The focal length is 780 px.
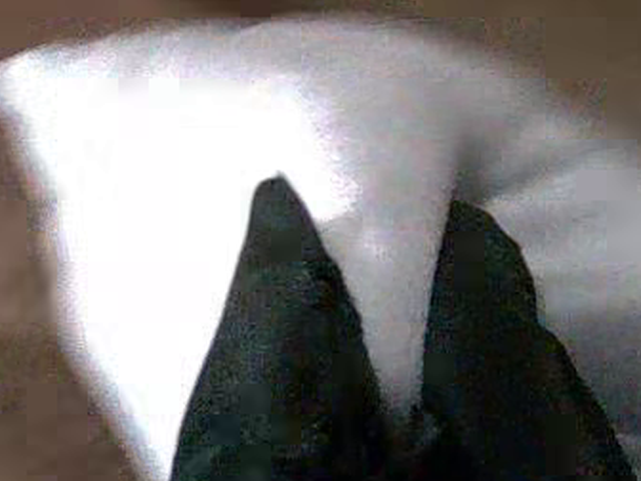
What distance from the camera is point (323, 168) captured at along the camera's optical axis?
75 mm

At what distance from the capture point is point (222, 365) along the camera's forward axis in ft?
0.213

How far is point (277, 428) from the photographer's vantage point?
60 mm

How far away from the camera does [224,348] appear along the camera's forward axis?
6.6 centimetres

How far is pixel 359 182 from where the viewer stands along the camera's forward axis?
2.89 inches

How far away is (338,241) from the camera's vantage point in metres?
0.070

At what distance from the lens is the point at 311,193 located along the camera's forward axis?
0.074m

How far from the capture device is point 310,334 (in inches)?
2.47

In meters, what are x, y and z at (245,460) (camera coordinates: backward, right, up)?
(-0.060, -0.006, -0.016)

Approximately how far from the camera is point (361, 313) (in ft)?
0.219
